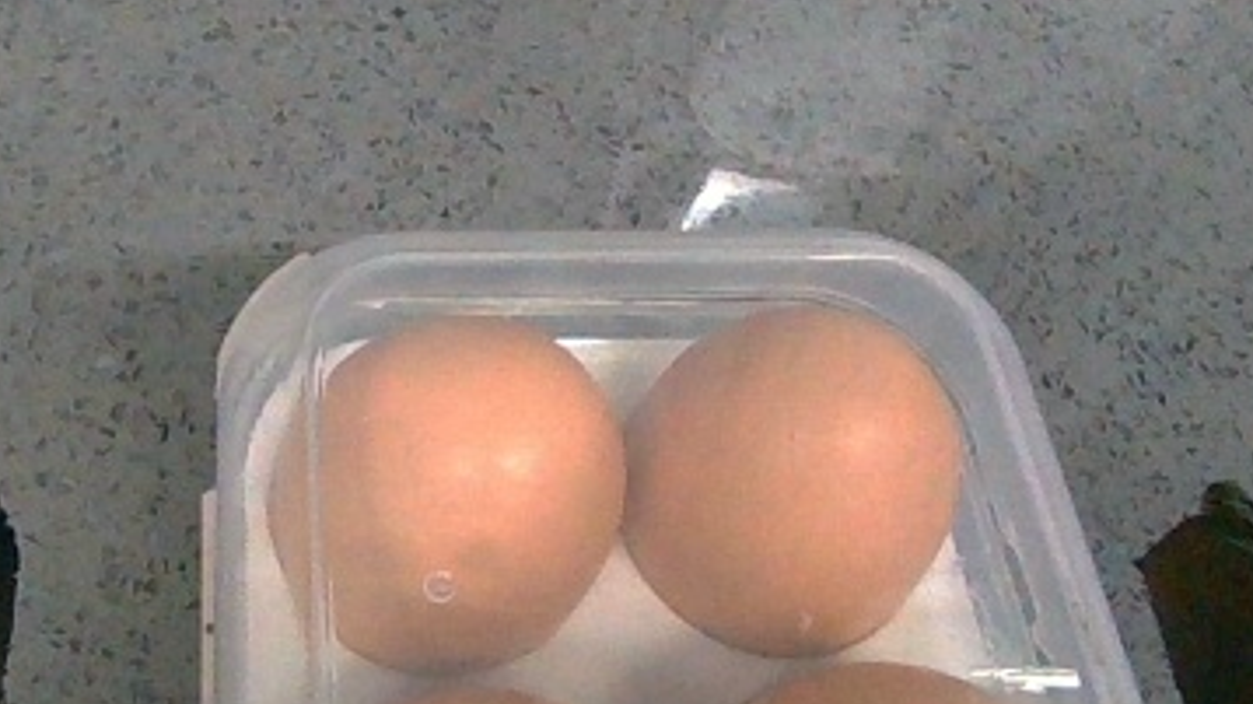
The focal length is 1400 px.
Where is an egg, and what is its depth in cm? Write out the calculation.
Position in the image: (796, 446)
Endpoints: (787, 653), (799, 306)
Apparent size = √((799 − 787)² + (653 − 306)²) = 347 px
True size ≈ 4.1 cm
Depth = focal length × true size ÷ apparent size = 1400 × 4.1 ÷ 347 = 16.5 cm
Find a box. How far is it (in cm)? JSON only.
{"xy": [1006, 614], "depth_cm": 15.9}
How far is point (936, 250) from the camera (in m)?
0.262
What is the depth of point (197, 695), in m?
0.191
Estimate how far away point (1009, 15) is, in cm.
30.6
